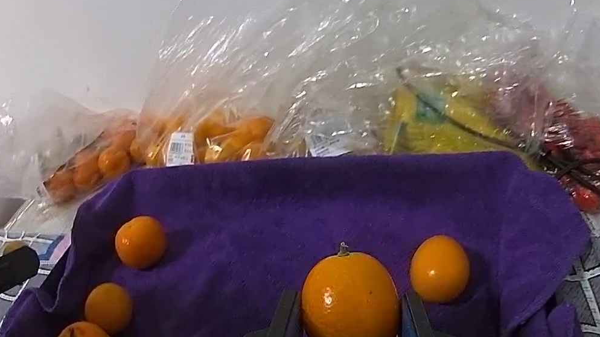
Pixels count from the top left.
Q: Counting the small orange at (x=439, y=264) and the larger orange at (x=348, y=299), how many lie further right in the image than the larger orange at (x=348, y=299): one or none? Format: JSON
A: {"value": "one"}
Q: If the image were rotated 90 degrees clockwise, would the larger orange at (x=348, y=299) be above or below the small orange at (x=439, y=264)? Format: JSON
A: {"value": "above"}
